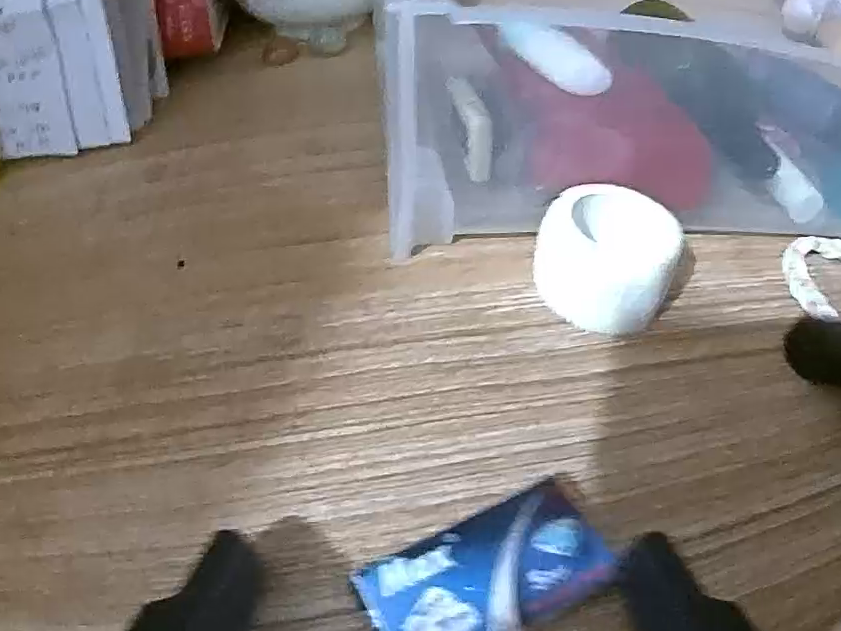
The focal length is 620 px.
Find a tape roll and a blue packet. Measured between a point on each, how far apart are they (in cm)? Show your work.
Tape roll: pixel (606, 253), depth: about 14.8 cm
Blue packet: pixel (462, 592), depth: about 11.3 cm
Gap across the image: about 8.2 cm
Depth gap = 14.8 - 11.3 = 3.5 cm
Straight-line distance = sqrt(gap across the image^2 + depth gap^2) = sqrt(8.2^2 + 3.5^2) = 8.9 cm
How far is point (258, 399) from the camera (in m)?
0.148
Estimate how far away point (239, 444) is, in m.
0.141
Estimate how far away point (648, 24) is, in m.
0.126
